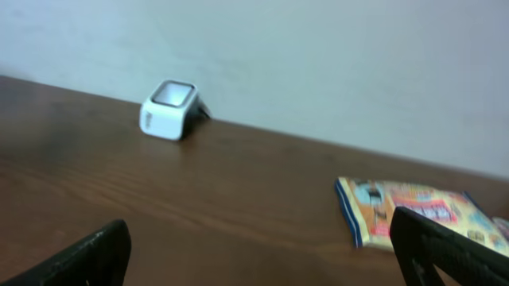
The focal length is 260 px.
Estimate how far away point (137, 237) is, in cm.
30.3
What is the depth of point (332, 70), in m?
0.548
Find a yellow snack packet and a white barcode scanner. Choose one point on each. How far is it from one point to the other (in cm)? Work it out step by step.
Yellow snack packet: at (370, 198), depth ≈ 38.0 cm
White barcode scanner: at (173, 106), depth ≈ 49.4 cm
Offset in the image plane ≈ 35.8 cm
Depth offset = 49.4 - 38.0 = 11.4 cm
Total distance = √(offset in the image plane² + depth offset²) = √(35.8² + 11.4²) = 37.6 cm
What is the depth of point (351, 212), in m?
0.371
